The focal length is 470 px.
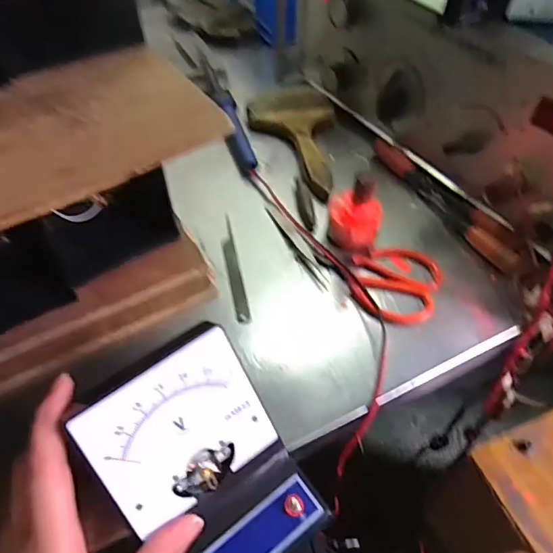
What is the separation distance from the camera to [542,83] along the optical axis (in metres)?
0.36

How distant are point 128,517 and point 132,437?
42 mm

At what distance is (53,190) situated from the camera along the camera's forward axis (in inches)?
10.34

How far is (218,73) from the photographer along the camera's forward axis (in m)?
0.60

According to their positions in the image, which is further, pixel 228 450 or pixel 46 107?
pixel 46 107

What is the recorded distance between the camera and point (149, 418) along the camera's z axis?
252 mm

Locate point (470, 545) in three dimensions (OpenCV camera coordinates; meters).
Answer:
(0.199, 0.276, 0.486)

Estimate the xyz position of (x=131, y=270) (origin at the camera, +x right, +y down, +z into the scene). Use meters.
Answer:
(-0.124, -0.006, 0.407)

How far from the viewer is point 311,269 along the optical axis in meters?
0.42

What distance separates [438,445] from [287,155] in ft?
1.34

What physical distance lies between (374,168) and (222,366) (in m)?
0.35

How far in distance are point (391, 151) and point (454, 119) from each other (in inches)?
3.25

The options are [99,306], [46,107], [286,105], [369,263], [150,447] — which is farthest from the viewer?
[286,105]

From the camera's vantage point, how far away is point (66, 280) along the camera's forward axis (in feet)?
1.23

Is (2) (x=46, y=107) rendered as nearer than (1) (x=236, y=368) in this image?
No

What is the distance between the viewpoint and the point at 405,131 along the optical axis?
0.50 metres

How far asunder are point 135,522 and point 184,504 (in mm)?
27

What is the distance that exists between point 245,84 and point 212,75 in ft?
0.25

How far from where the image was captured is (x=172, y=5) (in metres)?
0.73

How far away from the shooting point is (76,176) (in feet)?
0.89

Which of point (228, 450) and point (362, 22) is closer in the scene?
point (228, 450)

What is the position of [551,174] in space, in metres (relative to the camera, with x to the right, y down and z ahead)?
(0.227, -0.085, 0.391)

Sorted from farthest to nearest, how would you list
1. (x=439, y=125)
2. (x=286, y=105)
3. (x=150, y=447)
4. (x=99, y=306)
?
(x=286, y=105) → (x=439, y=125) → (x=99, y=306) → (x=150, y=447)
